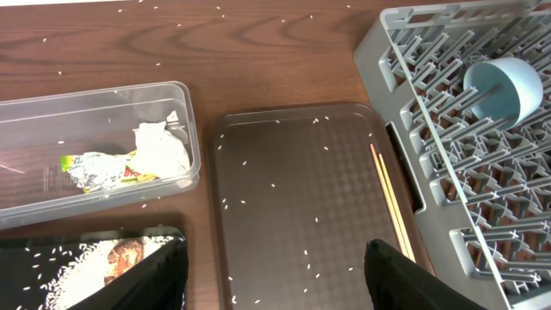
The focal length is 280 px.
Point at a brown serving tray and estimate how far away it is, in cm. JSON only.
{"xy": [301, 211], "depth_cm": 41.9}
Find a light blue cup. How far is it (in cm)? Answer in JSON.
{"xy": [513, 102], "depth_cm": 41.9}
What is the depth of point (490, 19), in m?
0.530
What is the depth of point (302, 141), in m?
0.457
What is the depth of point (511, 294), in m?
0.412
